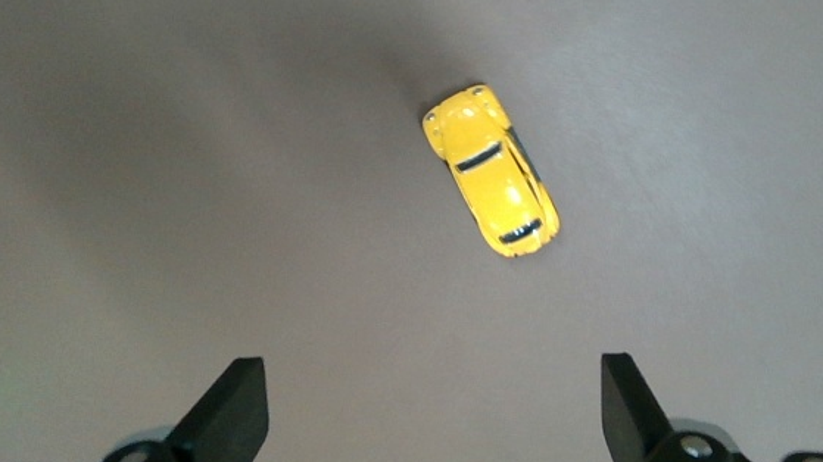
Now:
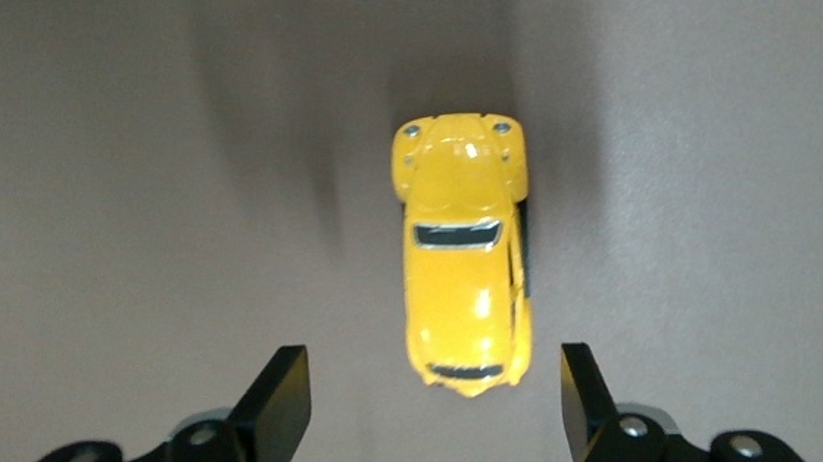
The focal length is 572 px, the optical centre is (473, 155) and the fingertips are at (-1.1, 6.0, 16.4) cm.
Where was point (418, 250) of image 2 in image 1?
[462, 175]
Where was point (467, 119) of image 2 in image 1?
[457, 97]
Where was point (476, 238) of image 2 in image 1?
[490, 153]
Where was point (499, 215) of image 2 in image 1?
[497, 137]
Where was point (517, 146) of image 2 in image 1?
[490, 98]
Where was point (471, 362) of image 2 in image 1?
[521, 224]
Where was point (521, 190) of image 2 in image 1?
[504, 120]
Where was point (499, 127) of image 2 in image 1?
[476, 92]
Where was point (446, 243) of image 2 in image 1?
[476, 164]
